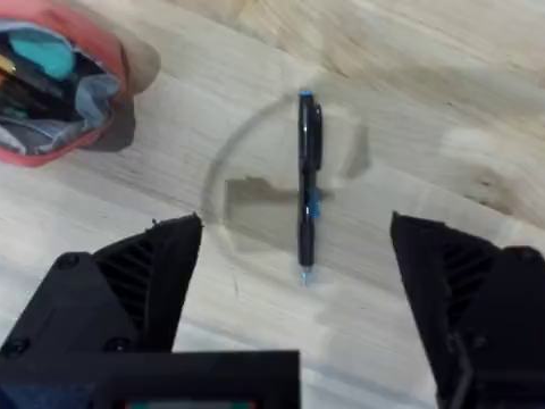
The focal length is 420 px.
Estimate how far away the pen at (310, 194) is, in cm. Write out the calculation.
Real size ≈ 13.0 cm
Opposite edges: (310, 92), (310, 269)
Size in pixels = 269 - 92 = 177 px
Distance from the camera = focal length · real size / size in pixels = 420 · 13.0 / 177 = 30.8 cm
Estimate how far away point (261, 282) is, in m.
0.33
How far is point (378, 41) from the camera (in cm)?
28.7
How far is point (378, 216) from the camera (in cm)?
31.4
